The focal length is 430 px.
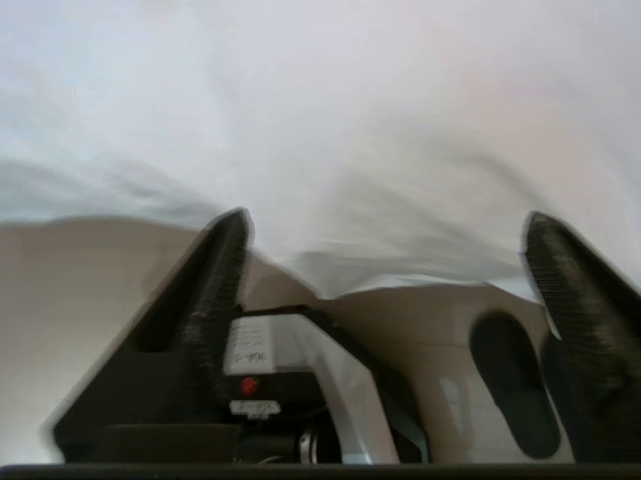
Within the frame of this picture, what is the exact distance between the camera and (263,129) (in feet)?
1.101

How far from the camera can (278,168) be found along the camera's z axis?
341 millimetres

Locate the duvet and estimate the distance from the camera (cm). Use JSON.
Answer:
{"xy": [354, 134], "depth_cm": 29.5}

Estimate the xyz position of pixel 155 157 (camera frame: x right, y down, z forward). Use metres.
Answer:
(-0.145, -0.073, 0.400)

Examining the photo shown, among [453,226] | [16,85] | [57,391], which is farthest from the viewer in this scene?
[57,391]

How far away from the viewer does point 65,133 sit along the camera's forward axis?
43.7 cm

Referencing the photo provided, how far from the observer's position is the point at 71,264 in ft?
4.313

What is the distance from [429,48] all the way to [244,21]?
0.467 ft

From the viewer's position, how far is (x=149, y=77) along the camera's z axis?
38.5cm

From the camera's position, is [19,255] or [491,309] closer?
[491,309]

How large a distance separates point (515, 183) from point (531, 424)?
0.738 meters

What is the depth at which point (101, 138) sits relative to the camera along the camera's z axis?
0.416 metres

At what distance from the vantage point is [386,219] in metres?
0.316

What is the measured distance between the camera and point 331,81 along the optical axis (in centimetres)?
29.4

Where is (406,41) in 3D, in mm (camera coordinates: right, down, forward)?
(54, -125, 269)

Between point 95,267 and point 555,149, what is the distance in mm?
1289

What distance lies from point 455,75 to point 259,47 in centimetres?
14.4

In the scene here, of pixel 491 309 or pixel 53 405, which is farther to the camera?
pixel 53 405
